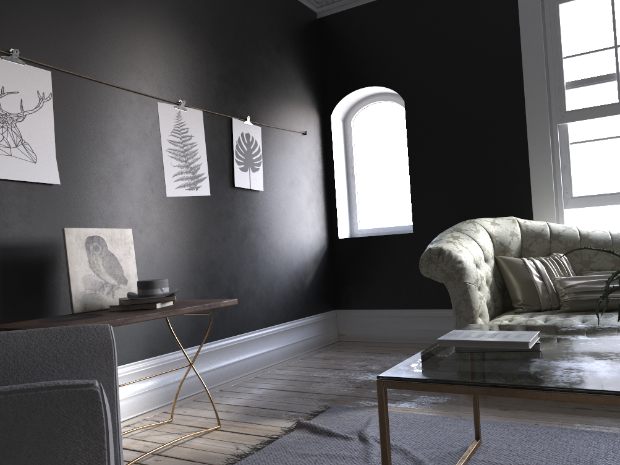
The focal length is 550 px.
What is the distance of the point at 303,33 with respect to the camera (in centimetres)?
568

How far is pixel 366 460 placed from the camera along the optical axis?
242cm

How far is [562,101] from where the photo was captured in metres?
4.63

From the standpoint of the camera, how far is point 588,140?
15.1 feet

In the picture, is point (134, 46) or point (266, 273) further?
point (266, 273)

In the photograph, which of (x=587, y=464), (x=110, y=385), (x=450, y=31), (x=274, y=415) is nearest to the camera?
(x=110, y=385)

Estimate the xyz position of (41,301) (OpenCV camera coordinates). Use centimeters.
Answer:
(-145, 37, 296)

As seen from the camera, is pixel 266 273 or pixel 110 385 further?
pixel 266 273

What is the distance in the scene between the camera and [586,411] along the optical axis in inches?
116

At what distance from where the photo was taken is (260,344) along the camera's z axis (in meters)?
4.61

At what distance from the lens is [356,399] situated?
11.4 ft

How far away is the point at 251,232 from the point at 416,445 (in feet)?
8.26

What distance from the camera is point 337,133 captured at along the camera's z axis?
19.6ft

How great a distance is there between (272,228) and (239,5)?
1940 millimetres

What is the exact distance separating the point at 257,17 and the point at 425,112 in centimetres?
181

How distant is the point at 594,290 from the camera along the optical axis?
3.53 m

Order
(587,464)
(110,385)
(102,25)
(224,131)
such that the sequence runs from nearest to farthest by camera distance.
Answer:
(110,385)
(587,464)
(102,25)
(224,131)

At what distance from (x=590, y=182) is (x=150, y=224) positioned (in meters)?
3.56

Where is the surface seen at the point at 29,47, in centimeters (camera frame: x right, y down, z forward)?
(-154, -101, 302)

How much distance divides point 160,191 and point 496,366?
108 inches

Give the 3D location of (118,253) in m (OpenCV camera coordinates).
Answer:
(-1.07, 0.12, 3.06)

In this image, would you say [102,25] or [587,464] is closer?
[587,464]

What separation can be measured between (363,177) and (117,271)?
3.54 metres
